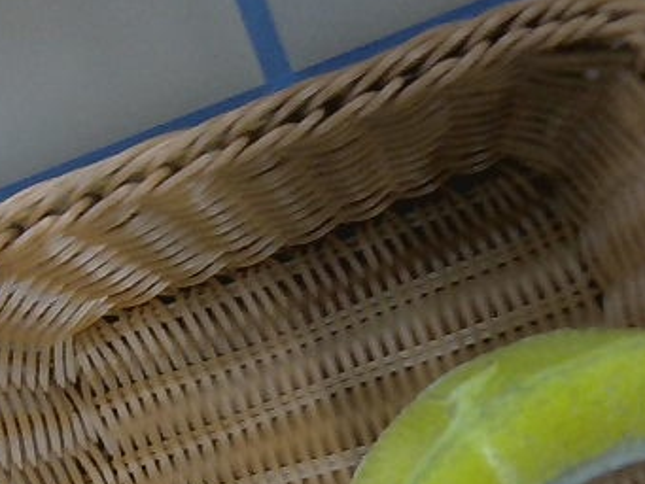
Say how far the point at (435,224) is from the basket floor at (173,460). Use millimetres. About 120 millimetres.
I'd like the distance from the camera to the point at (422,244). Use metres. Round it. It's 0.29 metres away.
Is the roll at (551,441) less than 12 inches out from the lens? Yes
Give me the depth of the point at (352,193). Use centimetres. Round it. That's 28 centimetres.
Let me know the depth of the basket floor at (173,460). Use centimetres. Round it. Maybe 30 centimetres.
